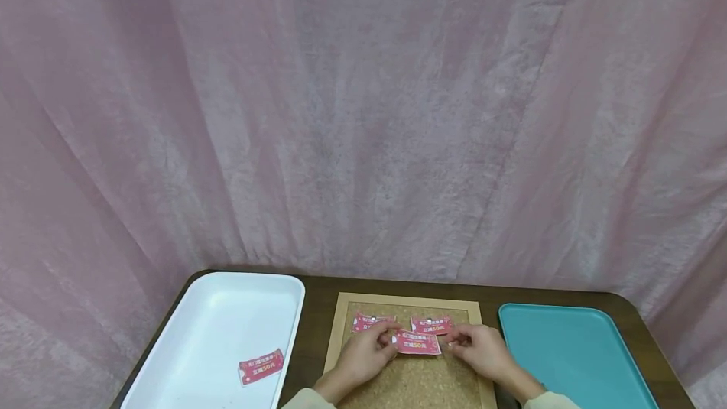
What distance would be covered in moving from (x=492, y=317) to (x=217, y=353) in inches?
21.89

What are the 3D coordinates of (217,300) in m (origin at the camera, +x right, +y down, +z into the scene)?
(-0.304, 0.222, 0.745)

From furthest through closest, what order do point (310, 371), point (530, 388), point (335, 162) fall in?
point (310, 371) → point (335, 162) → point (530, 388)

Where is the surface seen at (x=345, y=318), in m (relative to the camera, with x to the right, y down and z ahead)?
(-0.039, 0.265, 0.754)

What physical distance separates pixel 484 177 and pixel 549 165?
0.10 meters

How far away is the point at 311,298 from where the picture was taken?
89.4cm

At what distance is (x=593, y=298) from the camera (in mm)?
829

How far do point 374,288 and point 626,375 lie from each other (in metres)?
0.50

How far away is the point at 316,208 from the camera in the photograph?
72.4 centimetres

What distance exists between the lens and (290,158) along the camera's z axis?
0.64m

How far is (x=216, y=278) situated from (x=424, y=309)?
46.1 cm

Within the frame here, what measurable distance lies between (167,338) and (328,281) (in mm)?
384

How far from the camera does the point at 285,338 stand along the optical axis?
0.74 metres

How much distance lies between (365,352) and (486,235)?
1.146 ft

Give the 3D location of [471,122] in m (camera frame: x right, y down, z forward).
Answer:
(0.159, -0.134, 0.562)

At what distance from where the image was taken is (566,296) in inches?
32.97

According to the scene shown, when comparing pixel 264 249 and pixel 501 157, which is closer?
pixel 501 157

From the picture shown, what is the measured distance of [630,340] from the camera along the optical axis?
703 mm

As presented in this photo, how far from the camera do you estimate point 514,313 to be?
30.32 inches

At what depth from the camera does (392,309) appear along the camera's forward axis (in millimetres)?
773

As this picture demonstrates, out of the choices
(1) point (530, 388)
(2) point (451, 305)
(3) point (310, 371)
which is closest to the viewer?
(1) point (530, 388)

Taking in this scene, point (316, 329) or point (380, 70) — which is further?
point (316, 329)
